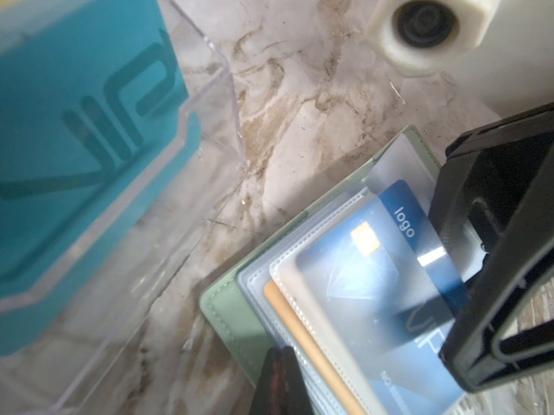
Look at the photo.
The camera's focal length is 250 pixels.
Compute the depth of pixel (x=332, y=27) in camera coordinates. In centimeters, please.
17.6 centimeters, roughly.
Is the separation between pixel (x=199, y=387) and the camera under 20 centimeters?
Yes
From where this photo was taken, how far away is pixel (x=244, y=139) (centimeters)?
The camera is 12.6 centimeters from pixel (x=244, y=139).
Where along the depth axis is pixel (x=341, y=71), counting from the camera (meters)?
The depth is 0.165 meters.
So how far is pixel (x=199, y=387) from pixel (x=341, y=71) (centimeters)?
That's roughly 17.6 centimeters.
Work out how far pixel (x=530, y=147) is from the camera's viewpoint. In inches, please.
Around 3.7 inches.
